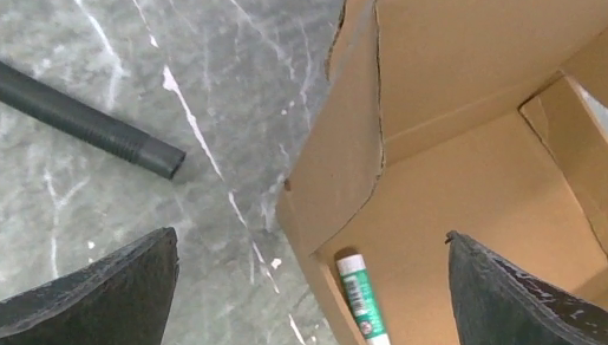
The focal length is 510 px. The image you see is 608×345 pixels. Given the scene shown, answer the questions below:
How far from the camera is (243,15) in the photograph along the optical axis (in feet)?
1.436

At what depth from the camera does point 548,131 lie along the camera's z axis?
17.54 inches

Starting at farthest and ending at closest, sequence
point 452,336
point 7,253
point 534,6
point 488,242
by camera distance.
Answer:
point 488,242 → point 452,336 → point 7,253 → point 534,6

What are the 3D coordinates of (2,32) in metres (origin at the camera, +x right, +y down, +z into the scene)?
(-0.223, -0.104, 0.392)

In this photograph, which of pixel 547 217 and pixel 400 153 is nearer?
pixel 400 153

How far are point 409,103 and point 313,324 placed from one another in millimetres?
176

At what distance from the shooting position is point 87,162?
373 mm

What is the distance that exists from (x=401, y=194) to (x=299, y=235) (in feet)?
0.371

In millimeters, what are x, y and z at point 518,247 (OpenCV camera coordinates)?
(181, 63, 417)

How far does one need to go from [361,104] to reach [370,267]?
22.5 cm

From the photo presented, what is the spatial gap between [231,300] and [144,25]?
0.228 metres

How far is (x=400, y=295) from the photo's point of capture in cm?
38.4

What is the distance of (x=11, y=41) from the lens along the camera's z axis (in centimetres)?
39.0

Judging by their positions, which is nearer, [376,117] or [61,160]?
[376,117]

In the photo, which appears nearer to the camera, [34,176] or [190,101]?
[34,176]

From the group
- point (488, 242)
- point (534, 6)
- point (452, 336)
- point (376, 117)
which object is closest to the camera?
point (376, 117)

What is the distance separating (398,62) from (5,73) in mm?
279

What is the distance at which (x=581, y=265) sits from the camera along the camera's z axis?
42.5 cm

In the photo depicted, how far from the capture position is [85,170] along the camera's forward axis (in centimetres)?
37.1

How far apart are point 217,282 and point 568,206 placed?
310 mm

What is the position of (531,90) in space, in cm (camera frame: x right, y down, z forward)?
(19.5, -7.0, 42.5)

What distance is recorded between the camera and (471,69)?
287mm

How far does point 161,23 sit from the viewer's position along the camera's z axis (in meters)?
0.420
